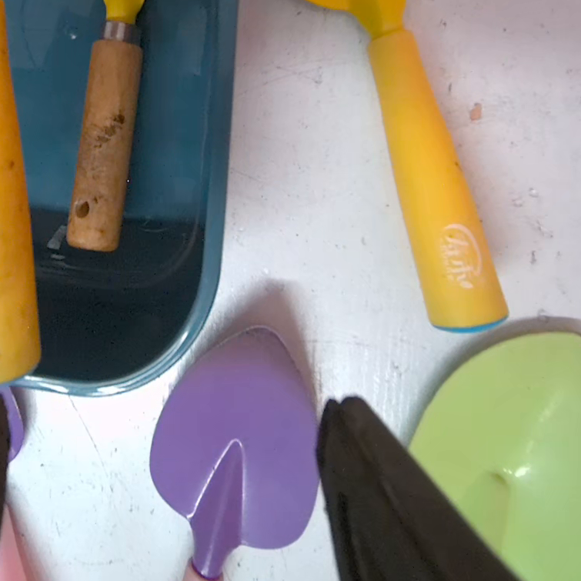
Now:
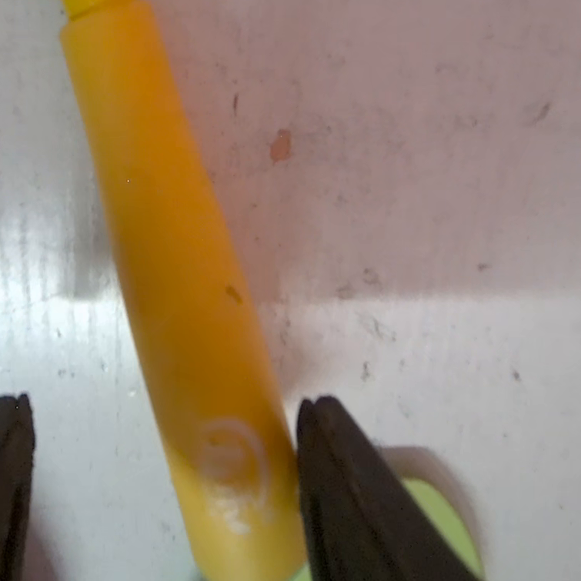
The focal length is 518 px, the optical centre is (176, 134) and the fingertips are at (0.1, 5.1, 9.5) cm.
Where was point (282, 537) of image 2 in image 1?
[493, 289]
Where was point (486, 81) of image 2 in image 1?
out of view
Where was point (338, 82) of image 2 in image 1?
[509, 78]
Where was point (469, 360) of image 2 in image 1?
out of view
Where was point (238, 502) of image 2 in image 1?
[465, 271]
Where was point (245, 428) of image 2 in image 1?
[468, 232]
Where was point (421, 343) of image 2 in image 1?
[570, 240]
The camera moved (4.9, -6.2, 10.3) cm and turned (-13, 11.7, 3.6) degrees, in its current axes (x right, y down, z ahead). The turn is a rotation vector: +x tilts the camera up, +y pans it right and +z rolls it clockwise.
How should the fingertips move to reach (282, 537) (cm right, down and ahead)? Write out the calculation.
Same point in image 1: (493, 289)
Lens distortion: small
Without the rotation = (493, 289) rotated by (13, -11.7, -3.6) degrees = (358, 144)
Disparity in y = 144 - 537 = -393 px
Pixels from centre = 144 - 134 = 10 px
Depth = (focal length × move down - pixels from centre × move ahead) / disparity = (518 × (-6.2) - 10 × 10.3) / (-393) = (-3211.6 - 103) / (-393) = -3314.6 / (-393) = 8.4 cm
Right of the camera ≈ 1.7 cm
Down from the camera ≈ 6.1 cm
From the fingertips = (right, down, depth) - fingertips = (1.7, 6.1, 8.4) - (0.1, 5.1, 9.5) = (1.6, 1.0, -1.1) cm
Between the fingers? yes
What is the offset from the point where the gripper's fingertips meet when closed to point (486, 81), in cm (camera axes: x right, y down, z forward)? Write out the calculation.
Same point in image 1: out of view, so can't triangulate
Depth by eye ≈ 10.1 cm
Right of the camera = (x - centre x) × depth / focal length = (486 - 176) × 10.1 / 518 = 6.0 cm
Down from the camera = (y - centre y) × depth / focal length = (81 - 134) × 10.1 / 518 = -1.0 cm
From the fingertips = (right, down, depth) - fingertips = (6.0, -1.0, 10.1) - (0.1, 5.1, 9.5) = (5.9, -6.1, 0.6) cm
Between the fingers? no
